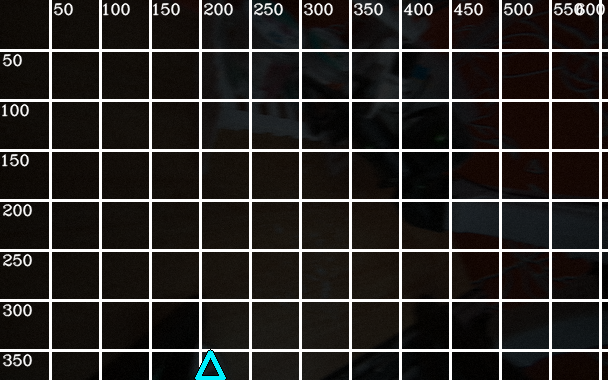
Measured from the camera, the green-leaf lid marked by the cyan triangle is 20.5 centimeters away.
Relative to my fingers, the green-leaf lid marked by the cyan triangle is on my left.
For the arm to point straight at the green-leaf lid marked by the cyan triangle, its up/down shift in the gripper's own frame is 15.0 centimeters down.
